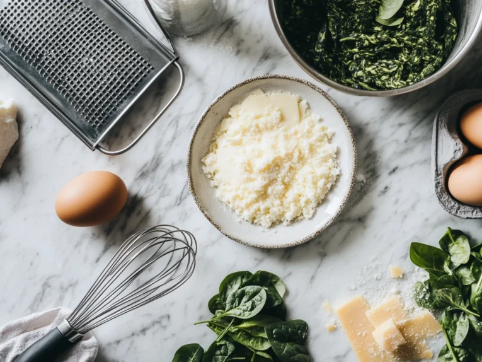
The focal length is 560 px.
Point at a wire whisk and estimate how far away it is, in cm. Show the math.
Position in the image: (125, 286)
Edges: (14, 361), (191, 234)
Apparent size = √((191 − 14)² + (361 − 234)²) = 218 px
Physical size ≈ 18.1 cm
Depth = focal length × physical size / apparent size = 560 × 18.1 / 218 = 46.5 cm
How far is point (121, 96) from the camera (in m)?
0.441
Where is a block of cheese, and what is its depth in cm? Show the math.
Position in the image: (361, 332)
Edges: (346, 303), (377, 361)
Apparent size = √((377 − 346)² + (361 − 303)²) = 66 px
Physical size ≈ 5.4 cm
Depth = focal length × physical size / apparent size = 560 × 5.4 / 66 = 45.8 cm
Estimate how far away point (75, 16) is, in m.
0.431
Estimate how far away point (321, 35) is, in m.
0.415
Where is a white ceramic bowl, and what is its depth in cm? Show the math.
Position in the image: (276, 231)
Edges: (225, 234), (321, 90)
Apparent size = √((321 − 225)² + (234 − 90)²) = 173 px
Physical size ≈ 13.9 cm
Depth = focal length × physical size / apparent size = 560 × 13.9 / 173 = 45.0 cm
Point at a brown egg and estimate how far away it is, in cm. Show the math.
Position in the image: (91, 198)
Edges: (56, 212), (125, 186)
Apparent size = √((125 − 56)² + (212 − 186)²) = 74 px
Physical size ≈ 5.7 cm
Depth = focal length × physical size / apparent size = 560 × 5.7 / 74 = 43.1 cm
